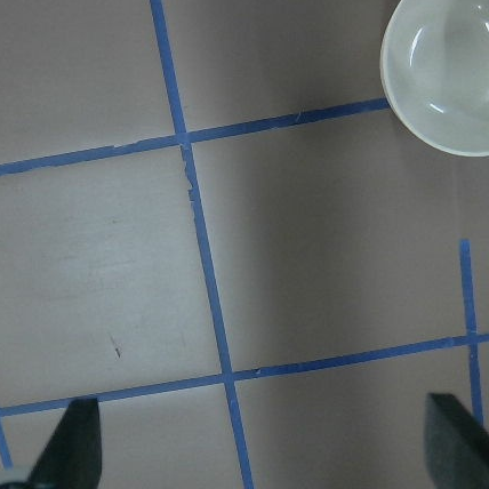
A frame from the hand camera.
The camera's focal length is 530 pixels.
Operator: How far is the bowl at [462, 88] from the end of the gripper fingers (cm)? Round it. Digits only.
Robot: 39
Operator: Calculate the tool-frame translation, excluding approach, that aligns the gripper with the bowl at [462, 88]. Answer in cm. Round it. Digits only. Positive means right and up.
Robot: [20, 13]
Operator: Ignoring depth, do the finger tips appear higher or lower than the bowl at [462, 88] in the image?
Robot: lower
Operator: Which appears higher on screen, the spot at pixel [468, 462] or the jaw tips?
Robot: the jaw tips
